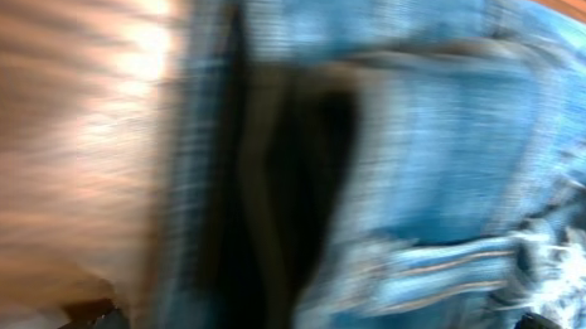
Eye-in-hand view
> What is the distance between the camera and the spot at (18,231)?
approx. 8.5 centimeters
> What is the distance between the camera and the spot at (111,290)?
approx. 9.6 centimeters
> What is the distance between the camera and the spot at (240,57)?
approx. 9.9 centimeters
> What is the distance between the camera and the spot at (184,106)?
approx. 9.7 centimeters
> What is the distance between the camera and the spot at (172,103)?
approx. 9.5 centimeters
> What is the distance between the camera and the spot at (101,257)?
approx. 9.4 centimeters
